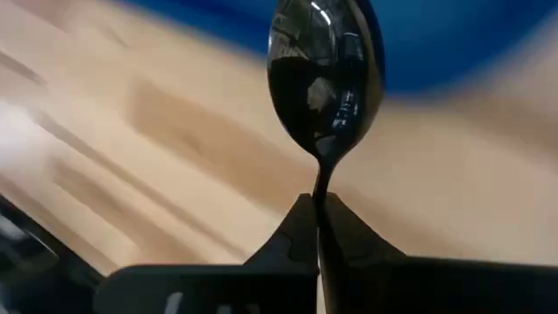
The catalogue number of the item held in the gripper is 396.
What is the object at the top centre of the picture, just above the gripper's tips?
A spoon
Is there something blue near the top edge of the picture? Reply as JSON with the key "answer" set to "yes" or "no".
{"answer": "yes"}
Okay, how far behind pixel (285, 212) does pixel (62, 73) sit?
4.8 centimetres.
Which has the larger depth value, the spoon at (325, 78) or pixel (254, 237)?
Pixel (254, 237).
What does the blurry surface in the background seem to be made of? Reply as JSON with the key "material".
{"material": "wood"}
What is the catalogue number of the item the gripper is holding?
396
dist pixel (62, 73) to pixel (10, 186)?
15.2 centimetres.
